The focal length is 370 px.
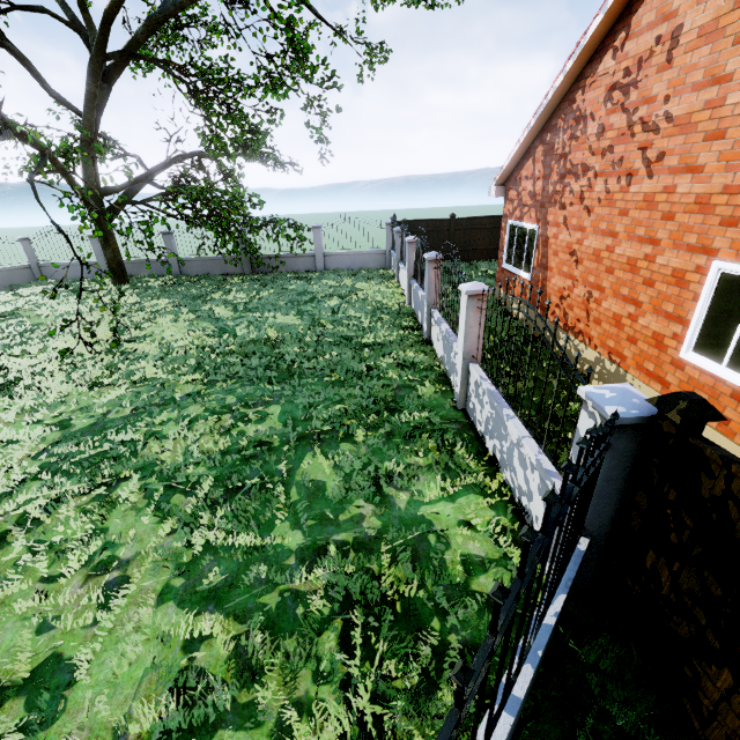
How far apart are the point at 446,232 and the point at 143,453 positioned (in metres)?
17.0

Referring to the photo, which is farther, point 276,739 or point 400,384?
point 400,384

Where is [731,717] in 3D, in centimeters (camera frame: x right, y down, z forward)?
(225, 217, 231)

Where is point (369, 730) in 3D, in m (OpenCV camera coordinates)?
(0.00, 3.02, 3.11)

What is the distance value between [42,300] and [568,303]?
69.1 feet

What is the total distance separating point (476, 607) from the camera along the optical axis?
12.4ft

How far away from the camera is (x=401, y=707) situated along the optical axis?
2.99m

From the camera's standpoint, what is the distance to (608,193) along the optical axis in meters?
6.83

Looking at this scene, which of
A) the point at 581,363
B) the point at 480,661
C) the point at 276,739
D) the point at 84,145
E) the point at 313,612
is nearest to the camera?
the point at 480,661

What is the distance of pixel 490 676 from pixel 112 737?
3.23 m

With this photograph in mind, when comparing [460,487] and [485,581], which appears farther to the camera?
[460,487]

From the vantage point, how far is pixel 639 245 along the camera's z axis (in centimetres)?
617

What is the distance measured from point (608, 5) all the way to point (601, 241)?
373 cm

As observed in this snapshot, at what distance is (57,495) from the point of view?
219 inches

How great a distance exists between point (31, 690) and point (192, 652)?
1.40m

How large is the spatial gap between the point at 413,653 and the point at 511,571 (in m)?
1.38

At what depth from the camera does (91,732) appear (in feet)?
10.3

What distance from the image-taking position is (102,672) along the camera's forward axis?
352cm

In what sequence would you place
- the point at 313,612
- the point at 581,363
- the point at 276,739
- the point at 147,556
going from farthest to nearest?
1. the point at 581,363
2. the point at 147,556
3. the point at 313,612
4. the point at 276,739

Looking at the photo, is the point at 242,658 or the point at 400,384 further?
the point at 400,384

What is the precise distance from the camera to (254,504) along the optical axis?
5156 millimetres

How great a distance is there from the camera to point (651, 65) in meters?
5.72

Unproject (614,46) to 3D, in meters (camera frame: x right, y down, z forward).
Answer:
(4.27, -5.64, 6.46)
